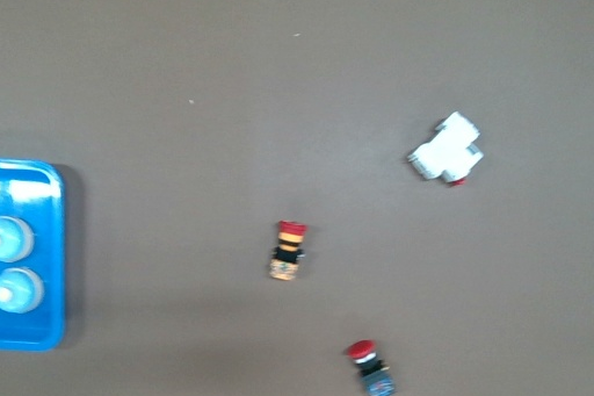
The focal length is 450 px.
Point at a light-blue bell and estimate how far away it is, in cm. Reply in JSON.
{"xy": [6, 238], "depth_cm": 60.0}
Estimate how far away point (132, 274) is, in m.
0.64
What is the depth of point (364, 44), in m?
0.59
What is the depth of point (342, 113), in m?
0.60
